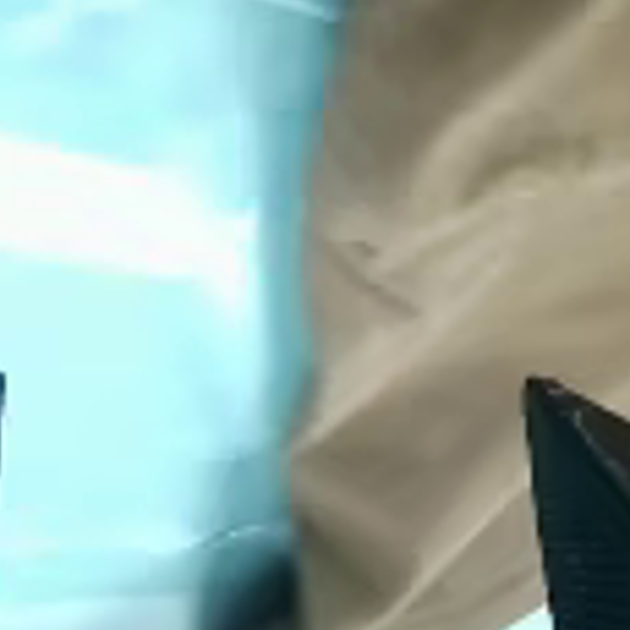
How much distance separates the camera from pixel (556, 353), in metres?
0.312 m
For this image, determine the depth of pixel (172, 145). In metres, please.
0.208 m
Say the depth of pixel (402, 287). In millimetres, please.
262 mm
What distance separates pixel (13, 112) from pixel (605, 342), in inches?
7.0 in
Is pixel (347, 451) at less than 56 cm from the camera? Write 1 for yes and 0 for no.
1
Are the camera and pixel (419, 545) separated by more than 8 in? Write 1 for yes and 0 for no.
1
